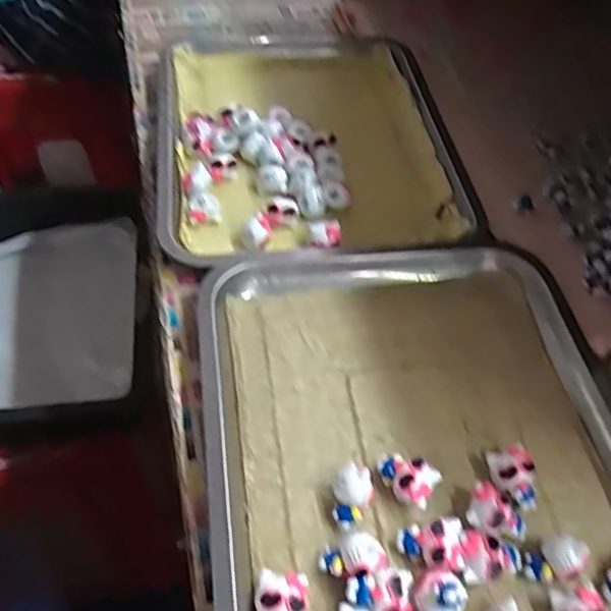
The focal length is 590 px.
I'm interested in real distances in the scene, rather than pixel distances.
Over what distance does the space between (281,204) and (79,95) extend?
831 millimetres

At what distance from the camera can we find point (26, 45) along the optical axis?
1.031m

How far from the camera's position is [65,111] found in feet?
3.765

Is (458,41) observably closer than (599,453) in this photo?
No

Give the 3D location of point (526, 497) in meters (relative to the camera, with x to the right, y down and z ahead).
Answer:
(0.131, 0.113, 0.347)

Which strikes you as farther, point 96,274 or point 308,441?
point 96,274

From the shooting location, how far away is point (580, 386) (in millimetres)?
401

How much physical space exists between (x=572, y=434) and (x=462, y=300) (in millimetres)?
117

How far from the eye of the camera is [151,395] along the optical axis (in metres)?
0.544

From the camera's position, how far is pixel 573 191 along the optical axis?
50.8 cm

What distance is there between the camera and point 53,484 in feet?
2.013

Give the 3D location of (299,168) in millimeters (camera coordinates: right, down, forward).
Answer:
(-5, -116, 498)

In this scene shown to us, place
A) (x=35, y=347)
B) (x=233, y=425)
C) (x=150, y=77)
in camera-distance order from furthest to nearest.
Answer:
(x=35, y=347)
(x=150, y=77)
(x=233, y=425)

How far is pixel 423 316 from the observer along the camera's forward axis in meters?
0.428

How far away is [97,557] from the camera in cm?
64.5

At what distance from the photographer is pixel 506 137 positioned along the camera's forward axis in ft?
1.799

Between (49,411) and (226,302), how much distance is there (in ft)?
0.793

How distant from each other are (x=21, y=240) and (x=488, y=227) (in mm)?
572

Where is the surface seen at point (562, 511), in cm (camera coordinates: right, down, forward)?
(15.3, 12.3, 35.1)

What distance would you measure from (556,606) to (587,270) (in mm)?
249

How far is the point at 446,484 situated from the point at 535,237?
8.91 inches

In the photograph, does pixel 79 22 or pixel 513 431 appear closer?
pixel 513 431

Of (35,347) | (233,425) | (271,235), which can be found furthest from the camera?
(35,347)
